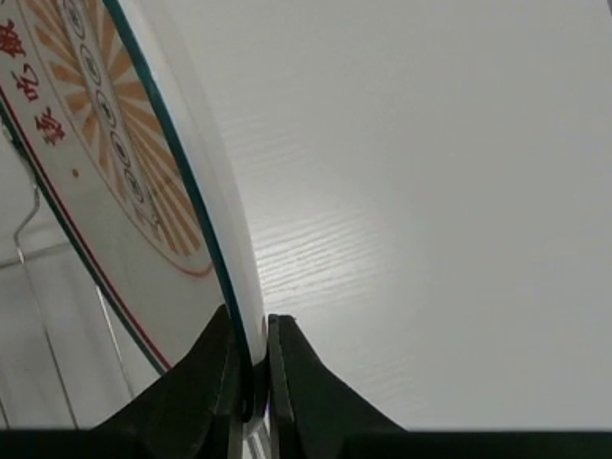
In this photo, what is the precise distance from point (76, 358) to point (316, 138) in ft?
0.62

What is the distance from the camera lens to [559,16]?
0.45 metres

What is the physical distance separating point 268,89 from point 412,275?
144mm

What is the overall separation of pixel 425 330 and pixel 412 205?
0.256 feet

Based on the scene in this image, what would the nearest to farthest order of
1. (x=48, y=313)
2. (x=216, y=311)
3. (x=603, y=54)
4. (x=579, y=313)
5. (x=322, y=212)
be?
(x=216, y=311)
(x=48, y=313)
(x=322, y=212)
(x=579, y=313)
(x=603, y=54)

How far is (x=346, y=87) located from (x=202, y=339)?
0.980ft

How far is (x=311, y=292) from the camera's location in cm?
36.8

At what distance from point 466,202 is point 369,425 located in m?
0.34

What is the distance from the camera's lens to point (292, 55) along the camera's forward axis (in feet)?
1.26

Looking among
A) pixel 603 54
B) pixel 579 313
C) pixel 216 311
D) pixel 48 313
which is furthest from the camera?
pixel 603 54

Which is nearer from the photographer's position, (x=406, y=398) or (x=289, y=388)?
(x=289, y=388)

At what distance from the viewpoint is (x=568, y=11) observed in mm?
458

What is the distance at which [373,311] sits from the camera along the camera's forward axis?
1.243ft

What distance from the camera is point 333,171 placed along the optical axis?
0.38m

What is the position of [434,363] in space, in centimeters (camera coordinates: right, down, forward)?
(7.9, 8.3, 38.8)

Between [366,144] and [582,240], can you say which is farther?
[582,240]

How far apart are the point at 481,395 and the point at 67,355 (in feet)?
0.82

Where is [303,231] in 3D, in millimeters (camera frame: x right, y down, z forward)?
(-2, 1, 371)

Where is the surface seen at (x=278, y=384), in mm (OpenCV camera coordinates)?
(-4, 23, 93)

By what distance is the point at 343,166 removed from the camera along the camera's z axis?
0.39 meters

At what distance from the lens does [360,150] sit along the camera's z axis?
390 millimetres

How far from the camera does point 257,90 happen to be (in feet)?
1.23

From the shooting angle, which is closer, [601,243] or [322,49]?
[322,49]
